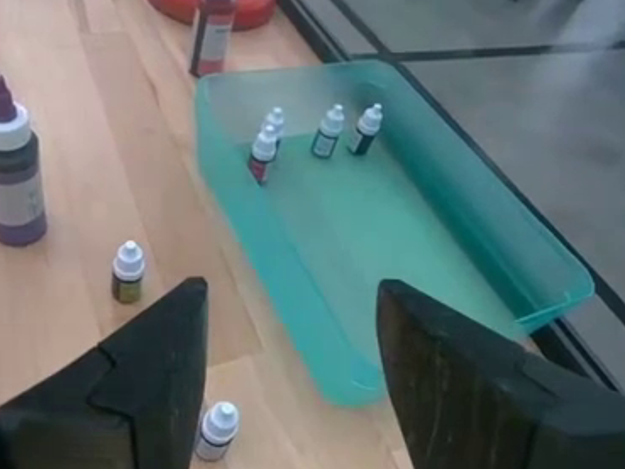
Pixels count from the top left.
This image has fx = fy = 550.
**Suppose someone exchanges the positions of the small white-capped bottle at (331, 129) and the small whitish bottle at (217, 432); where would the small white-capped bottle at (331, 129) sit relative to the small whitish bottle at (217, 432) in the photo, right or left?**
left

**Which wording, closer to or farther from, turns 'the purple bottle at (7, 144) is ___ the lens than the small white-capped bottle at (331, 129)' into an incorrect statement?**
farther from

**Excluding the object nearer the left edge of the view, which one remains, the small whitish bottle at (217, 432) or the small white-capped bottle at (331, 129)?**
the small white-capped bottle

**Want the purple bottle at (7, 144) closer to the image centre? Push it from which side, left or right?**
left

